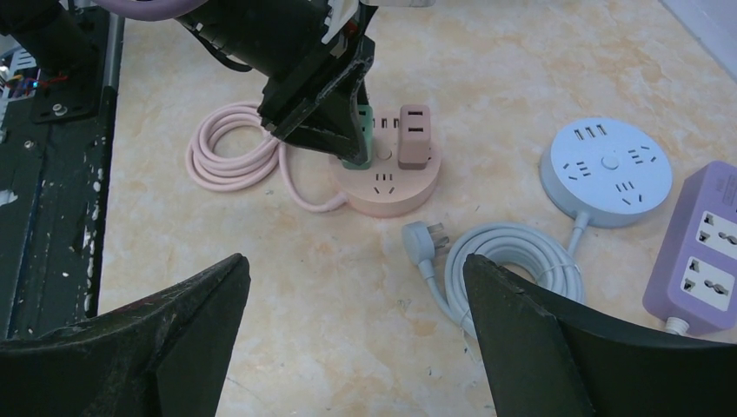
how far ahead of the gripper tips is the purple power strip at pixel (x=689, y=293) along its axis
5.7cm more.
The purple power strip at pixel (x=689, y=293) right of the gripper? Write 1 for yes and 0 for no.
1
